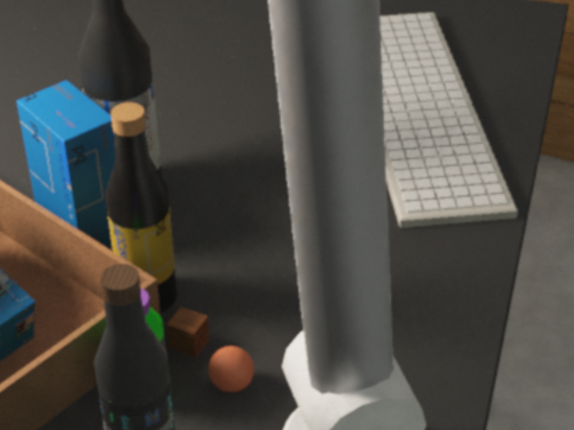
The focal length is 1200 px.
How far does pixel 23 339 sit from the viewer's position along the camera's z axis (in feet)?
3.872

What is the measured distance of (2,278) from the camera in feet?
3.808

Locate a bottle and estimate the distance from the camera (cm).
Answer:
(140, 204), 113.4 cm

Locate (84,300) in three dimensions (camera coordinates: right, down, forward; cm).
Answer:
(-20.9, 8.9, 123.6)

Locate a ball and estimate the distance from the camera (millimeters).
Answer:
(231,369), 1115 millimeters

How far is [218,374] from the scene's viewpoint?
3.667 feet

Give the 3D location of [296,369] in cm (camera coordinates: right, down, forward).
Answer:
(0.8, 12.9, 101.2)

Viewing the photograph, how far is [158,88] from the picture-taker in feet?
5.069

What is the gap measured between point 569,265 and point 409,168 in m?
1.084

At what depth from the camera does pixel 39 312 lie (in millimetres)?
1224

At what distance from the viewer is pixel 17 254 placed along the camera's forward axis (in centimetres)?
129.3

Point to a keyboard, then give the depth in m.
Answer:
[435, 131], 1.435 m

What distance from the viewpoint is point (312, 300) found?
35.75 inches

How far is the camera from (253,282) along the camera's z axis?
1.260 m

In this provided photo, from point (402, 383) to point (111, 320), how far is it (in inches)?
9.57
